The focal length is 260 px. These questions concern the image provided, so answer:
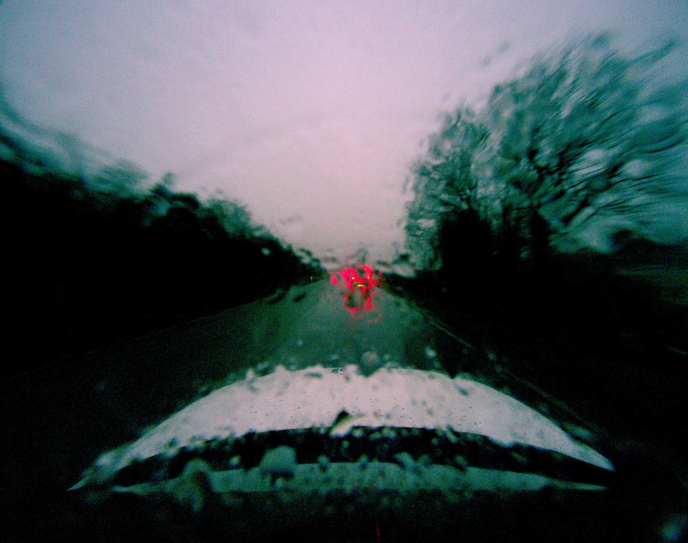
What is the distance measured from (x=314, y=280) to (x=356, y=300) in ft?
75.3

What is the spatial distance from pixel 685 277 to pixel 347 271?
127 feet

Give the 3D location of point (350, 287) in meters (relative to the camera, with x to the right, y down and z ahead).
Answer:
(0.12, 1.27, 18.72)

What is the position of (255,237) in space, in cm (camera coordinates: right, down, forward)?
(-984, -340, 2711)

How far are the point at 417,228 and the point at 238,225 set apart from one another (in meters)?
17.4

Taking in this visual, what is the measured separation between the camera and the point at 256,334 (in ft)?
21.2

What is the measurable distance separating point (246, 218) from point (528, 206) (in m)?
24.5

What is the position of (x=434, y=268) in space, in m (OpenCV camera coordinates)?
(8.35, -0.13, 25.20)

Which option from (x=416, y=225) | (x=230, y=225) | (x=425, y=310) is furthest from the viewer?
(x=416, y=225)

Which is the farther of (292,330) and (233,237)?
(233,237)

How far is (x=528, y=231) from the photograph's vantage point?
61.8 feet

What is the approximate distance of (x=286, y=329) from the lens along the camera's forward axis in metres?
6.96

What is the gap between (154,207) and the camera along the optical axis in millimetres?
13608

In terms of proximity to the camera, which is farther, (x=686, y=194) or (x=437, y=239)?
(x=437, y=239)

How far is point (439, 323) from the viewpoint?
764 cm

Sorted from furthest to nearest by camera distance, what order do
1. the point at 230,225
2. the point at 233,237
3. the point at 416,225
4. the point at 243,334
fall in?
1. the point at 416,225
2. the point at 233,237
3. the point at 230,225
4. the point at 243,334

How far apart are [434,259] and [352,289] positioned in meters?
12.0

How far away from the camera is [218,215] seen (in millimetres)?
18615

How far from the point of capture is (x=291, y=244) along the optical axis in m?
51.5

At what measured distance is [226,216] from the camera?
21.9 m

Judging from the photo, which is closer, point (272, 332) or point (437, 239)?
point (272, 332)

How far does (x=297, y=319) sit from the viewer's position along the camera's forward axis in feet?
27.5

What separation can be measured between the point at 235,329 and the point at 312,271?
33805mm
